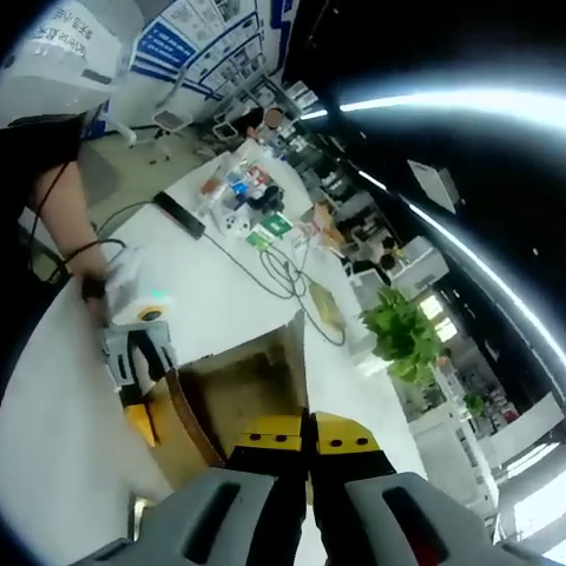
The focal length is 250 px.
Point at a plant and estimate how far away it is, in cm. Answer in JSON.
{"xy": [409, 342], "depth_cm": 75.5}
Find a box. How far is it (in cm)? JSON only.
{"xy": [205, 401], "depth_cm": 15.2}
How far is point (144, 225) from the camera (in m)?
0.415
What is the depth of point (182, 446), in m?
0.167
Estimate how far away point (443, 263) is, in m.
5.413
